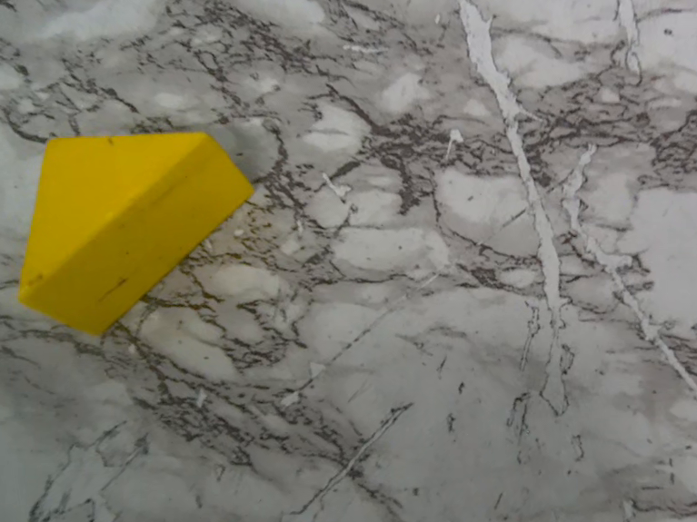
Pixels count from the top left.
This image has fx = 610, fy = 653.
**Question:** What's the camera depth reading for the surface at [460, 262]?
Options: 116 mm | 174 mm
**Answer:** 174 mm

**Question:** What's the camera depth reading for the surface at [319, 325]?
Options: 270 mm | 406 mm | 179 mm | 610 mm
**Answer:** 179 mm

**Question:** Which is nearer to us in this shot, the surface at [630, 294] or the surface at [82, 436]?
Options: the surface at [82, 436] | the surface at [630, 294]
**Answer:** the surface at [630, 294]

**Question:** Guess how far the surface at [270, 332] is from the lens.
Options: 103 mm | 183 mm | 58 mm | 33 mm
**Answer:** 183 mm

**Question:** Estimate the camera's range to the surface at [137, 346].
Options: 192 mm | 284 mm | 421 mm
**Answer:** 192 mm

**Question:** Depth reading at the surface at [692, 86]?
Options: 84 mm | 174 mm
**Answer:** 174 mm

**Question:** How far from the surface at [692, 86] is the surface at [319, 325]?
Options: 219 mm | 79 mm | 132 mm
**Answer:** 132 mm

